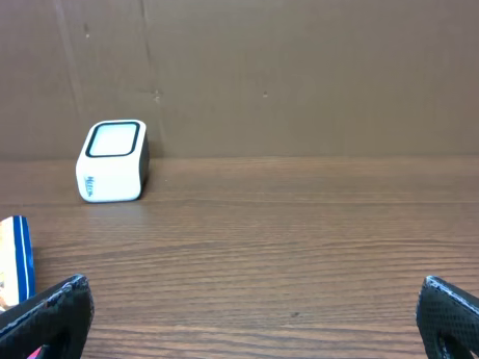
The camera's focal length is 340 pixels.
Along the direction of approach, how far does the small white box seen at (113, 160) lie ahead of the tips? About 37.3 centimeters along the axis.
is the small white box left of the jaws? Yep.
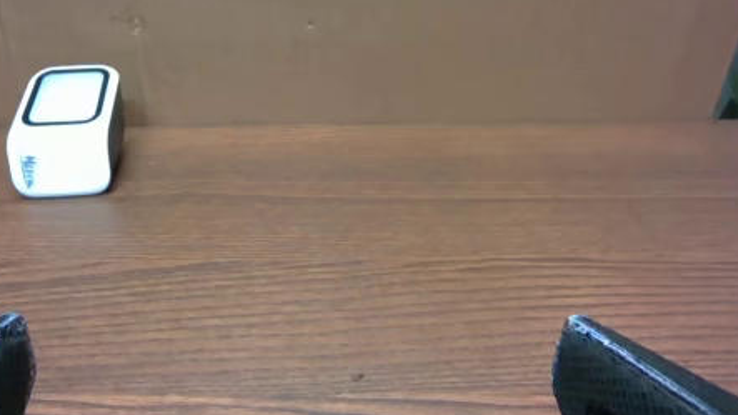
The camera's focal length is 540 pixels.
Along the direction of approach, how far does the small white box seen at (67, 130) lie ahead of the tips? About 37.3 centimeters along the axis.
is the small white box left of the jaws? Yep.
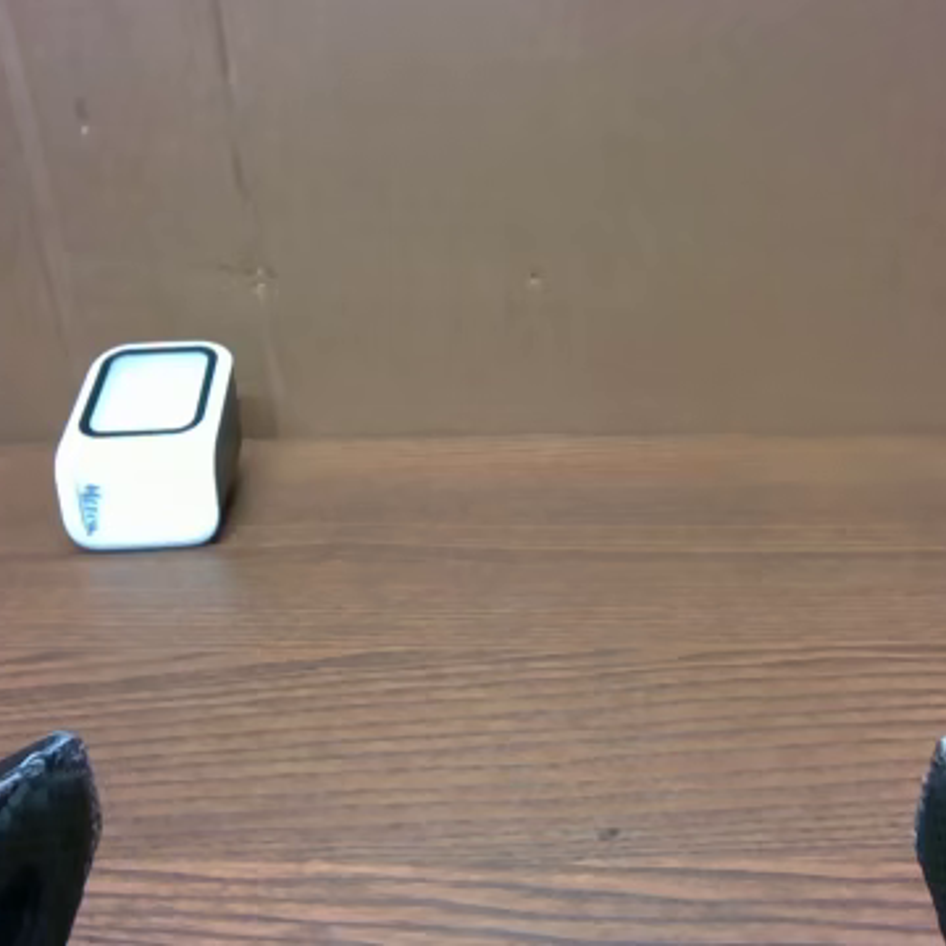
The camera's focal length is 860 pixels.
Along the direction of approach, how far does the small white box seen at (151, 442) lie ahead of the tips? About 37.5 centimeters along the axis.
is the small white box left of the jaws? Yep.
